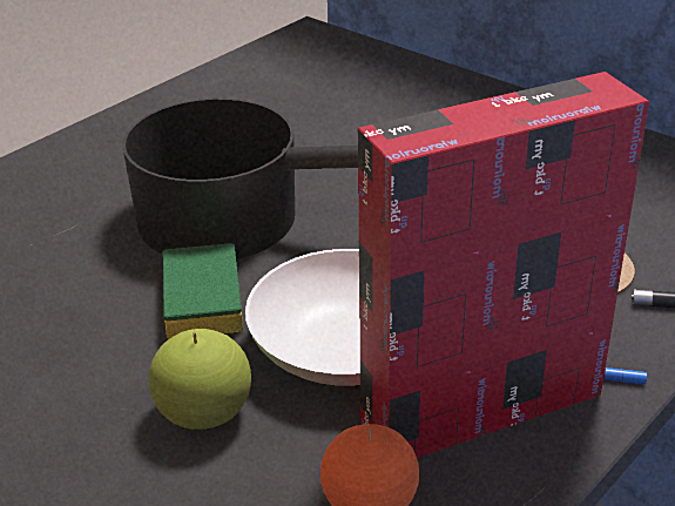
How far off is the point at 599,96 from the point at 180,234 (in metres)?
0.46

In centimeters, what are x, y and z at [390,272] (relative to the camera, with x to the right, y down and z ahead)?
(3.6, 1.3, 72.0)

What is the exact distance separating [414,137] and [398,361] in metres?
0.17

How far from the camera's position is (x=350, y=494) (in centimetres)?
74.7

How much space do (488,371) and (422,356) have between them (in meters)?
0.07

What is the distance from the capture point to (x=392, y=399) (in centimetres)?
78.7

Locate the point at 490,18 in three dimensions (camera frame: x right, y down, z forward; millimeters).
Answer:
(201, -310, 1413)

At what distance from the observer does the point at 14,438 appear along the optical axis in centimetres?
86.2

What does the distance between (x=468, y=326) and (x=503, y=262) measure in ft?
0.18

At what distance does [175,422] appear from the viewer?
2.756 feet

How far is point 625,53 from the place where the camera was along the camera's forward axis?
1302mm

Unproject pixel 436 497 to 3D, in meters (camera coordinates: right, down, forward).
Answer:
(0.074, 0.183, 0.802)

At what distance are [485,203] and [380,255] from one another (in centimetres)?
7.9

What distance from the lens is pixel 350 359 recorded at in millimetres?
926

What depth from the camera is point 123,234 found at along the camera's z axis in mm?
1100

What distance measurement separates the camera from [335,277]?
99.4cm

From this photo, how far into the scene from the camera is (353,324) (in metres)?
0.97

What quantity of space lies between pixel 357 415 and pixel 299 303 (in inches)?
5.64
